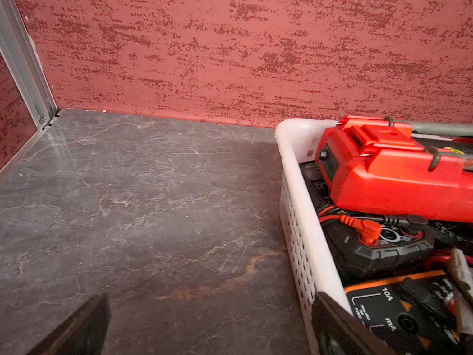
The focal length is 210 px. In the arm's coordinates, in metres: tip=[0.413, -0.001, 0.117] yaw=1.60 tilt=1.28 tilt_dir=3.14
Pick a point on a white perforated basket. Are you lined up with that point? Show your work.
White perforated basket: at (298, 134)
Going straight down, the gripper lands at: (193, 354)
Error right in the image ≈ 0.101 m
Error up in the image ≈ 0.168 m
Image right, in the arm's axes = (cos(yaw), sin(yaw)) = (cos(1.60), sin(1.60)) = (-0.029, 1.000)
Image up, in the arm's axes = (-sin(yaw), cos(yaw)) = (-1.000, -0.029)
Move = error right × image right + error up × image up = 0.101 × (-0.029, 1.000) + 0.168 × (-1.000, -0.029) = (-0.171, 0.096) m
Target = tip + move = (0.413, -0.001) + (-0.171, 0.096) = (0.242, 0.095) m
Length of the move = √((-0.171)² + 0.096²) = 0.196 m
Lined up (within 0.02 m)? 0.196 ≥ 0.02, so no
